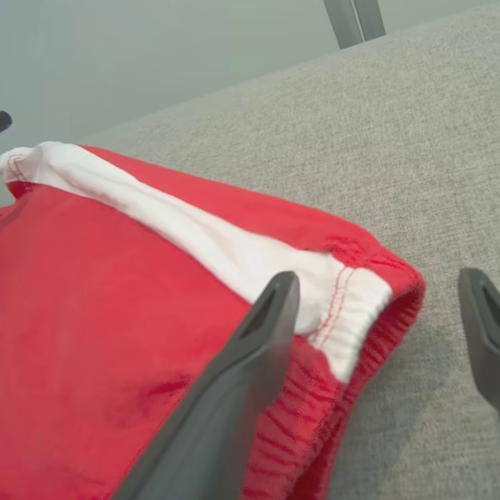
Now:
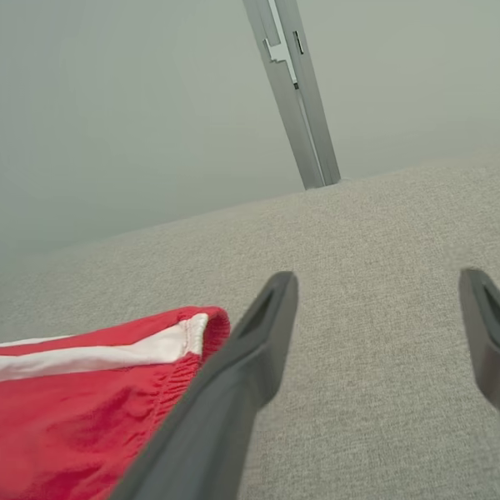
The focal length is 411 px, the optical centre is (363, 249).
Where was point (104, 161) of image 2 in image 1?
[107, 42]
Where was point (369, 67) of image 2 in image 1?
out of view
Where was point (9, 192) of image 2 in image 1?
[14, 90]
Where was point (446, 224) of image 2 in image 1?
out of view
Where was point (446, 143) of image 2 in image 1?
out of view
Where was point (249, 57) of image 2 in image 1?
out of view
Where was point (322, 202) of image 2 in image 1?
[371, 55]
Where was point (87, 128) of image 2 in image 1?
[79, 1]
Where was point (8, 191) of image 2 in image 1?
[13, 89]
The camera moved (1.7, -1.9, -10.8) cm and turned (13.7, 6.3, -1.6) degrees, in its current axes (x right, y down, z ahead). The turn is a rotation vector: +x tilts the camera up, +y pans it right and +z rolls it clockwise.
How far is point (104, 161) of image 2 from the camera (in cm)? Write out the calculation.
In image 1: (107, 42)
Lens distortion: too large to triangulate
Estimated depth ≈ 72.4 cm
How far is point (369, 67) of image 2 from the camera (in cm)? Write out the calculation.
In image 1: out of view, so can't triangulate
Estimated depth ≈ 68.7 cm
